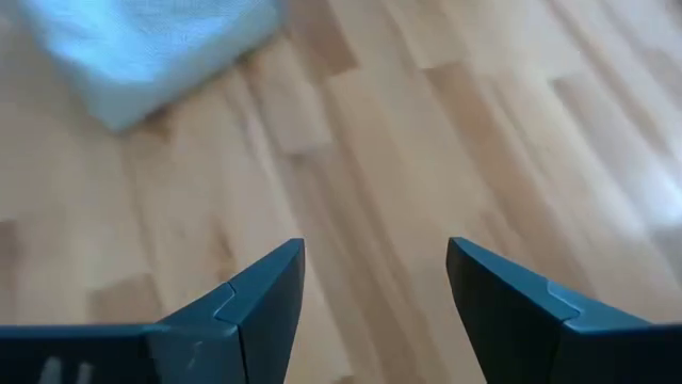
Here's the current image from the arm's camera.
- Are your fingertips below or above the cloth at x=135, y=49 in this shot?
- below
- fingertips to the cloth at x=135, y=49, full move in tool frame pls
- left: 15.9 centimetres, up: 6.6 centimetres and forward: 16.2 centimetres
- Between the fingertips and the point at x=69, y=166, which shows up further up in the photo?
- the point at x=69, y=166
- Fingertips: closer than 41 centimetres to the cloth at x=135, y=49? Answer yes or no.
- yes
